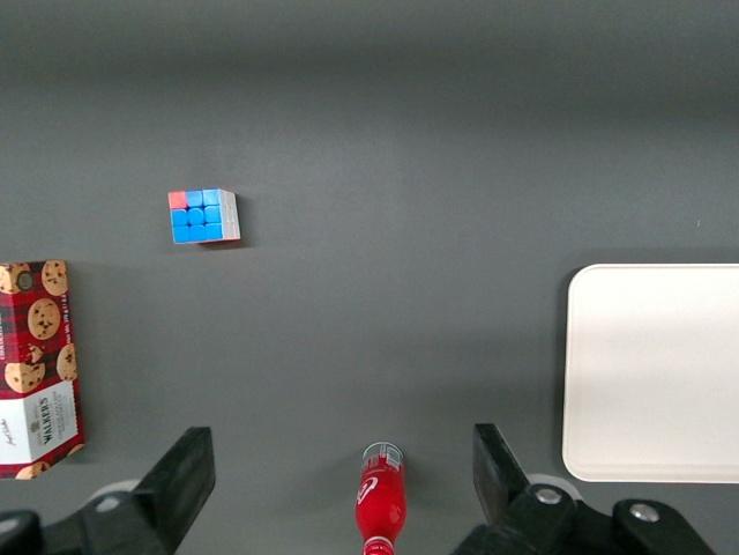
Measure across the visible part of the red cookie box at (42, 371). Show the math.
True span ≈ 23.2 cm
Opposite edges: (42, 261), (42, 472)
Span in pixels = 472 − 261 = 211 px
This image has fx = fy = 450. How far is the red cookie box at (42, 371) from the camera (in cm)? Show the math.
Distance = focal length × true span / span in pixels = 450 × 23.2 / 211 = 49.5 cm
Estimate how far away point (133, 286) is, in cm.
54.7
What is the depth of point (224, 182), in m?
0.532
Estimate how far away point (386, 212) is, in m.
0.529
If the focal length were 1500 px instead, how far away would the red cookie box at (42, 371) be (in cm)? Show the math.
Distance = focal length × true span / span in pixels = 1500 × 23.2 / 211 = 164.9 cm
